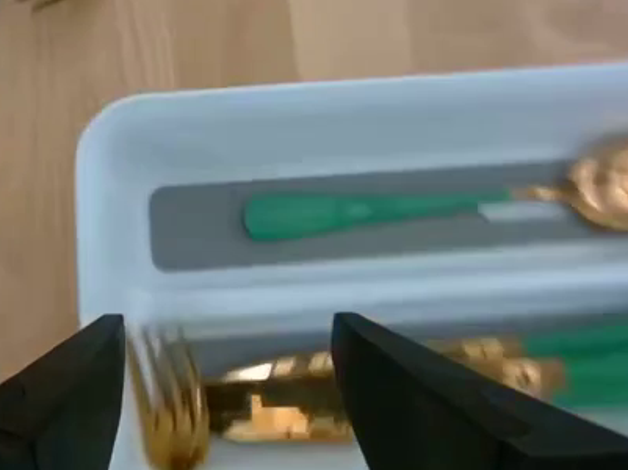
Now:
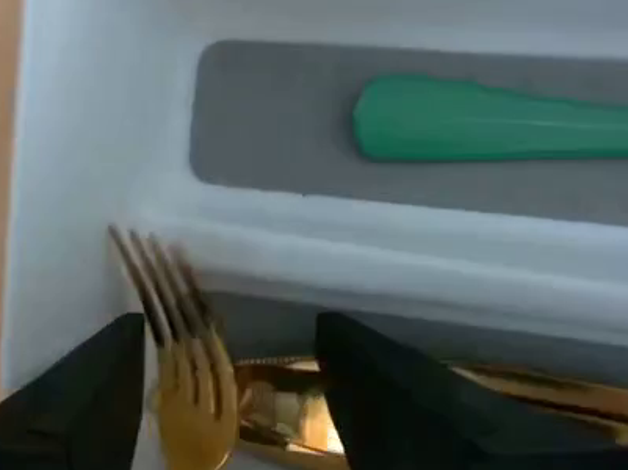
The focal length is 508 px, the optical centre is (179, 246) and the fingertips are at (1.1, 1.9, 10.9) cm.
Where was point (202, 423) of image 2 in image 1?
[182, 440]
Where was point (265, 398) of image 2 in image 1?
[228, 398]
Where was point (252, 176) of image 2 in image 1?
[192, 262]
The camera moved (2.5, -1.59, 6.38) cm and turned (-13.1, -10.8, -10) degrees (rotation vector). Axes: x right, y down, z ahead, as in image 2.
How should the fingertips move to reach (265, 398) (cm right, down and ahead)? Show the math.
Same point in image 1: (228, 398)
Lens distortion: small
With the camera's turn undone = (228, 398) rotated by (13.1, 10.8, 10) degrees = (306, 295)
Parallax in y = 295 - 398 = -103 px
Pixels from centre = 295 - 246 = 49 px
Depth = (focal length * move down - pixels from centre * move ahead) / parallax = (508 * (-1.59) - 49 * 6.38) / (-103) = (-807.72 - 312.62) / (-103) = -1120.34 / (-103) = 10.9 cm
Right of the camera = (x - centre x) * depth / focal length = (265 - 179) * 10.9 / 508 = 1.8 cm
Down from the camera = (y - centre y) * depth / focal length = (398 - 246) * 10.9 / 508 = 3.3 cm
Offset = (right, down, depth) - fingertips = (1.8, 3.3, 10.9) - (1.1, 1.9, 10.9) = (0.7, 1.4, 0.0) cm
Would the fingertips close on that exact spot? maybe
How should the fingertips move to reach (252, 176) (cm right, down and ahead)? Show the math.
Same point in image 1: (192, 262)
Lens distortion: small
With the camera's turn undone = (192, 262) rotated by (13.1, 10.8, 10) degrees = (298, 155)
Parallax in x = 298 - 252 = 46 px
Pixels from centre = 298 - 179 = 119 px
Depth = (focal length * move right - pixels from centre * move ahead) / parallax = (508 * 2.5 - 119 * 6.38) / 46 = (1270 - 759.22) / 46 = 510.78 / 46 = 11.1 cm
Right of the camera = (x - centre x) * depth / focal length = (252 - 179) * 11.1 / 508 = 1.6 cm
Down from the camera = (y - centre y) * depth / focal length = (176 - 246) * 11.1 / 508 = -1.5 cm
Offset = (right, down, depth) - fingertips = (1.6, -1.5, 11.1) - (1.1, 1.9, 10.9) = (0.5, -3.4, 0.2) cm
Would the fingertips close on that exact spot? no
